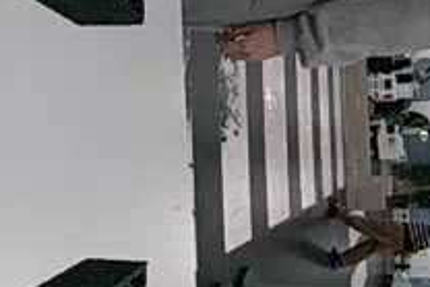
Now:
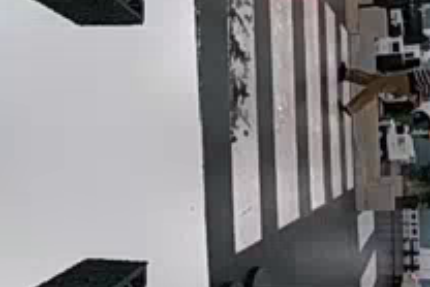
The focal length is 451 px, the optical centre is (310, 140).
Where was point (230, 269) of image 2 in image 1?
[221, 269]
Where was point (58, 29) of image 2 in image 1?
[43, 30]
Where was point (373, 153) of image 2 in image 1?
[363, 153]
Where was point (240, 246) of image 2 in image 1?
[230, 246]
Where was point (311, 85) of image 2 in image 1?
[301, 85]
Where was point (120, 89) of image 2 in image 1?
[106, 90]
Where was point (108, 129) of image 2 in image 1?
[93, 129]
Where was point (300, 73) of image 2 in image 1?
[291, 72]
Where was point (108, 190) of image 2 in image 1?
[93, 191]
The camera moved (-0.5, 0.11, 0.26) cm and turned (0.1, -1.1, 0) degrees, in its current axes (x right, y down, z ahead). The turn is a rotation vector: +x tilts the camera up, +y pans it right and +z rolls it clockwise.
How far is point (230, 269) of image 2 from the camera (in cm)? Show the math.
Match in image 1: (221, 269)
Lens distortion: small
Without the rotation = (221, 269) rotated by (-0.1, 1.1, 0) degrees = (230, 269)
Shift in x = 230 − 230 = 0 px, too small to triangulate
Depth ≈ 241.8 cm
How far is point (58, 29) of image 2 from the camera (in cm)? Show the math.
Match in image 1: (43, 30)
Lens distortion: small
Without the rotation = (43, 30) rotated by (-0.1, 1.1, 0) degrees = (55, 32)
Shift in x = 55 − 58 = -3 px, too small to triangulate
Depth ≈ 38.9 cm
